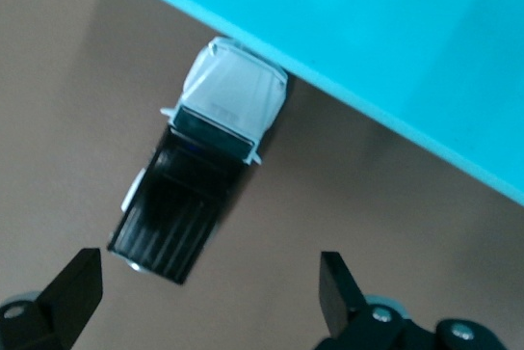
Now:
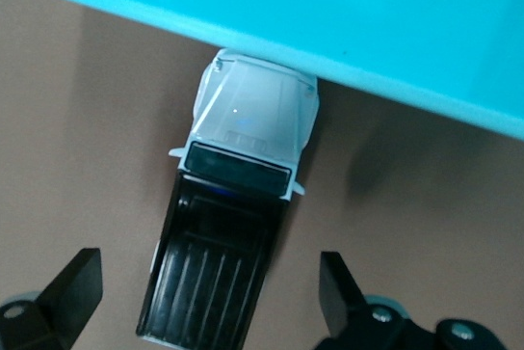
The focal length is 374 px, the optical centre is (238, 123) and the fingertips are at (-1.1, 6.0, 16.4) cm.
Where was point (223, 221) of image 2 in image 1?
[195, 170]
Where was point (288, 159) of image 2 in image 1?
[253, 134]
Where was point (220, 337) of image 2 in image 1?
[174, 261]
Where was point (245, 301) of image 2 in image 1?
[199, 236]
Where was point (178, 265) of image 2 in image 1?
[152, 199]
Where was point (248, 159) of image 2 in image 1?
[223, 128]
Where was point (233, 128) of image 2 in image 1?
[215, 102]
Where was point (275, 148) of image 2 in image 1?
[244, 123]
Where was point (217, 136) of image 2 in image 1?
[201, 105]
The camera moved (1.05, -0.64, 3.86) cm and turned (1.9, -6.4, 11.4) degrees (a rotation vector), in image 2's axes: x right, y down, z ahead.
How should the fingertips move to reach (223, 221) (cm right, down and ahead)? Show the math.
In image 1: (195, 170)
Lens distortion: small
Corrected for the turn = (195, 170) rotated by (-1.9, 6.4, -11.4) degrees = (248, 186)
Disparity in y = 186 - 221 = -35 px
Pixels from centre = 186 - 123 = 63 px
Depth = (focal length * move down - pixels from centre * move ahead) / disparity = (374 * (-0.64) - 63 * 3.86) / (-35) = (-239.36 - 243.18) / (-35) = -482.54 / (-35) = 13.8 cm
Right of the camera = (x - centre x) * depth / focal length = (223 - 238) * 13.8 / 374 = -0.6 cm
Down from the camera = (y - centre y) * depth / focal length = (221 - 123) * 13.8 / 374 = 3.6 cm
Offset = (right, down, depth) - fingertips = (-0.6, 3.6, 13.8) - (-1.1, 6.0, 16.4) = (0.5, -2.4, -2.6) cm
Between the fingers? no
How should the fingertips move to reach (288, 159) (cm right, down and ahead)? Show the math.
In image 1: (253, 134)
Lens distortion: small
Corrected for the turn = (253, 134) rotated by (-1.9, 6.4, -11.4) degrees = (298, 139)
Disparity in y = 139 - 159 = -20 px
Pixels from centre = 139 - 123 = 16 px
Depth = (focal length * move down - pixels from centre * move ahead) / disparity = (374 * (-0.64) - 16 * 3.86) / (-20) = (-239.36 - 61.76) / (-20) = -301.12 / (-20) = 15.1 cm
Right of the camera = (x - centre x) * depth / focal length = (288 - 238) * 15.1 / 374 = 2.0 cm
Down from the camera = (y - centre y) * depth / focal length = (159 - 123) * 15.1 / 374 = 1.5 cm
Offset = (right, down, depth) - fingertips = (2.0, 1.5, 15.1) - (-1.1, 6.0, 16.4) = (3.1, -4.5, -1.3) cm
Between the fingers? no
